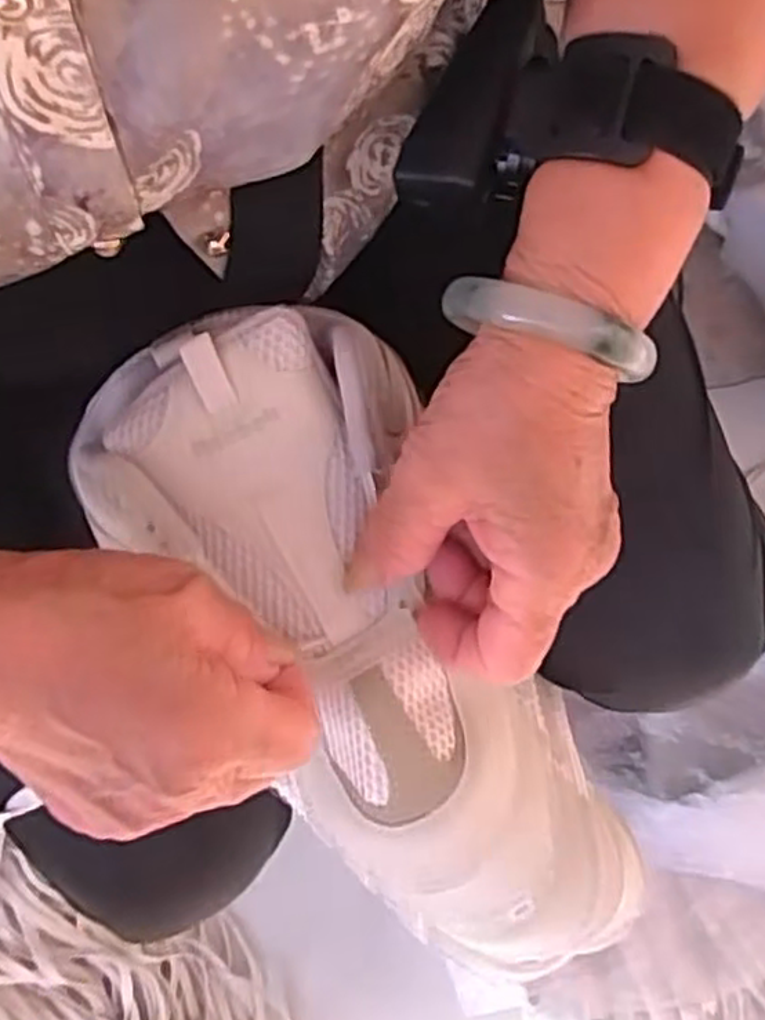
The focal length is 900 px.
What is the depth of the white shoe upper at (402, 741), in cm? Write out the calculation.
Edges: (207, 318), (531, 982)
Physical size ≈ 26.0 cm
Size in pixels = √((531 - 207)² + (982 - 318)²) = 739 px
Depth = focal length · physical size / size in pixels = 900 · 26.0 / 739 = 31.7 cm
